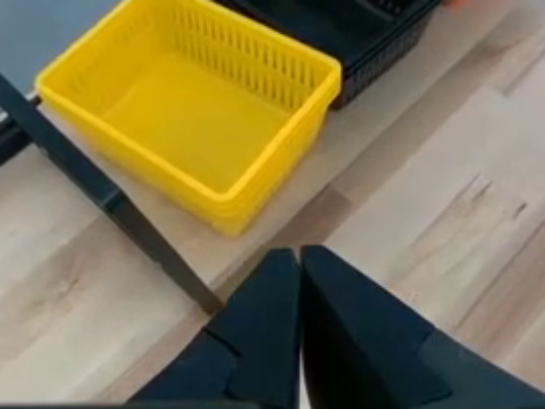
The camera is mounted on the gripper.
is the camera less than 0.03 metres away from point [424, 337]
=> no
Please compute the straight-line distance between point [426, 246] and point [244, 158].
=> approximately 0.135 metres
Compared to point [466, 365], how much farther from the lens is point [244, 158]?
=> approximately 0.358 metres
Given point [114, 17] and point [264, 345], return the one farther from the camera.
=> point [114, 17]
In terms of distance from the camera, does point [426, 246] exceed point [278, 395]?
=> yes
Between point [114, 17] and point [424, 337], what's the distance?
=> approximately 0.385 metres
